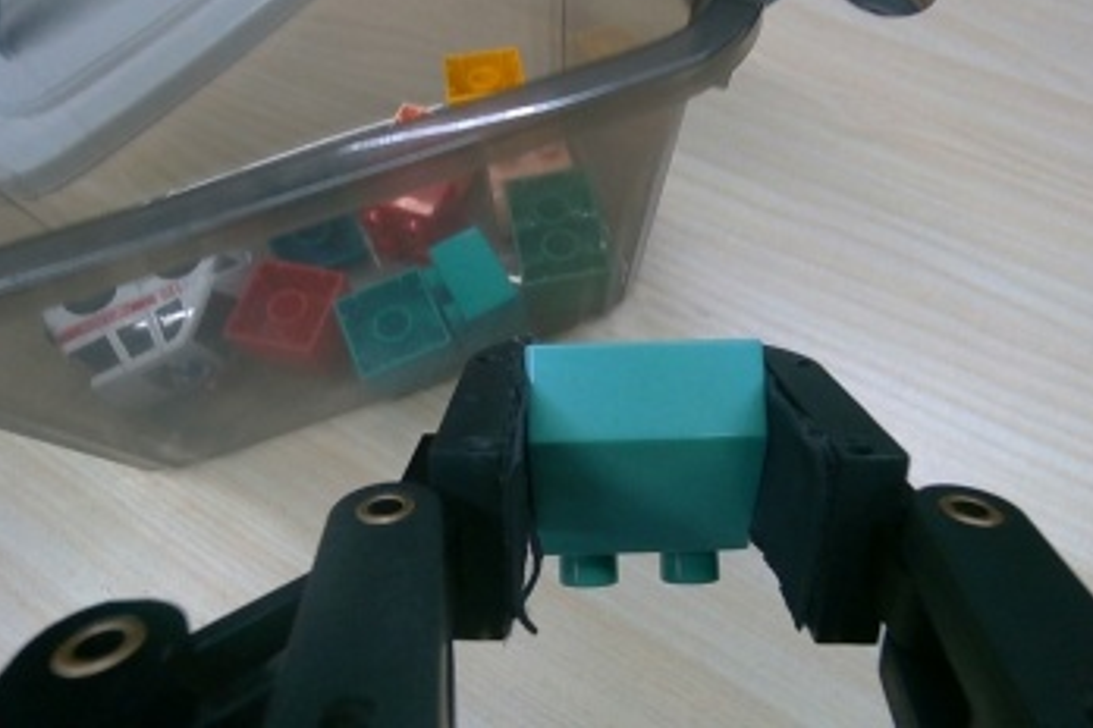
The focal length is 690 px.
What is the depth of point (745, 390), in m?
0.090
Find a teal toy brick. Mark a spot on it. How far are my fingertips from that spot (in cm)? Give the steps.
Where the fingertips would meet: pixel (634, 390), depth ≈ 11.2 cm
Teal toy brick: pixel (648, 409), depth ≈ 8.9 cm
Forward = object depth − fingertip depth = 8.9 − 11.2 = -2.3 cm
Right of the fingertips ≈ 0.0 cm
Down from the fingertips ≈ 0.1 cm
Total distance = √(forward² + right² + down²) = √((-2.3)² + 0.0² + 0.1²) = 2.3 cm
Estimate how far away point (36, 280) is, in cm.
11.7
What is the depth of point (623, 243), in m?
0.210
